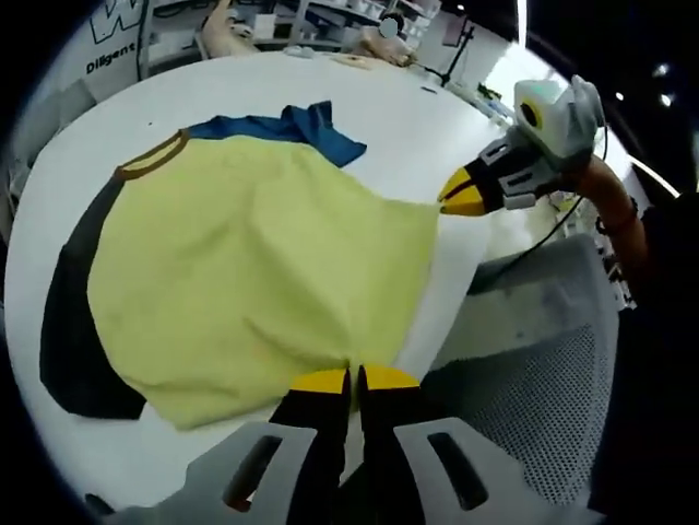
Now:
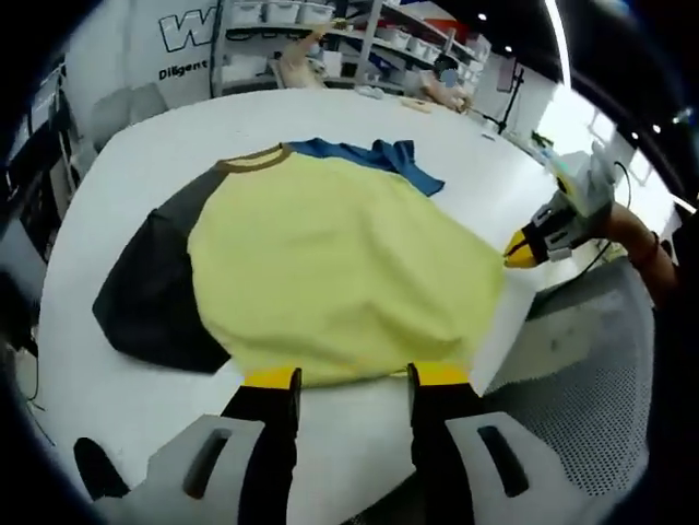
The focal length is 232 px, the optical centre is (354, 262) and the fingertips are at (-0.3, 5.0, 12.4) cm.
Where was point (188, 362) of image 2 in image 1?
[117, 412]
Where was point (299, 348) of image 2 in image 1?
[196, 384]
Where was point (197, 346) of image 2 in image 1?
[119, 395]
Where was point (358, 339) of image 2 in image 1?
[244, 365]
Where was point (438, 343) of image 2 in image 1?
[327, 355]
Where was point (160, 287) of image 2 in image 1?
[76, 342]
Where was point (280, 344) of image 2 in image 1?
[179, 384]
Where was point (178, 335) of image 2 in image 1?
[104, 388]
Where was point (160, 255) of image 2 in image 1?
[71, 302]
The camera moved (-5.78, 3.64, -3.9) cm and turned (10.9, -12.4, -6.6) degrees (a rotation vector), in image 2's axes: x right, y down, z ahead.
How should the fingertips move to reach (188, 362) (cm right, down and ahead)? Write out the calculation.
Match in image 1: (117, 412)
Lens distortion: too large to triangulate
Estimated depth ≈ 13.3 cm
Right of the camera ≈ -12.9 cm
Down from the camera ≈ 7.7 cm
Offset = (right, down, depth) - fingertips = (-12.9, 7.7, 13.3) - (-0.3, 5.0, 12.4) = (-12.6, 2.7, 0.9) cm
Would the fingertips close on that exact spot? no
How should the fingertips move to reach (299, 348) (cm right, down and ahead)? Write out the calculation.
Match in image 1: (196, 384)
Lens distortion: too large to triangulate
Estimated depth ≈ 16.8 cm
Right of the camera ≈ -4.3 cm
Down from the camera ≈ 6.6 cm
Offset = (right, down, depth) - fingertips = (-4.3, 6.6, 16.8) - (-0.3, 5.0, 12.4) = (-4.0, 1.6, 4.4) cm
Would the fingertips close on that exact spot? no
